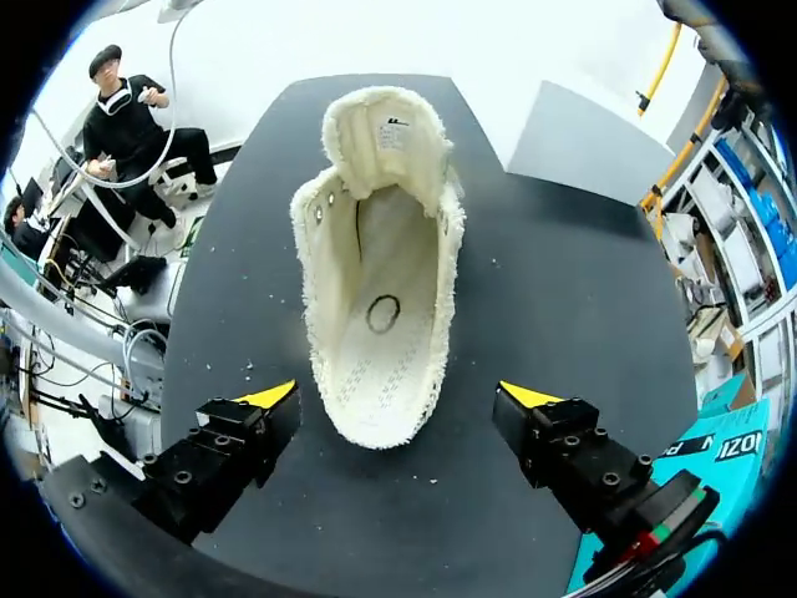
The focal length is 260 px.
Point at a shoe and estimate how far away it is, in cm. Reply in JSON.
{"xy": [379, 287], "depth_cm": 20.1}
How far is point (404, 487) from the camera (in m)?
0.151
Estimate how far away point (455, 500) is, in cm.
14.7
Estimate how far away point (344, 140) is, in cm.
12.6
